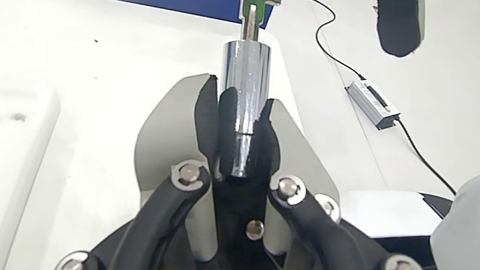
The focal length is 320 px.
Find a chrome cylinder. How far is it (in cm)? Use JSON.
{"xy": [246, 58], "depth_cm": 11.9}
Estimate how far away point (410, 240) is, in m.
0.74
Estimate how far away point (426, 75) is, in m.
2.05
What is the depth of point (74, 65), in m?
0.50
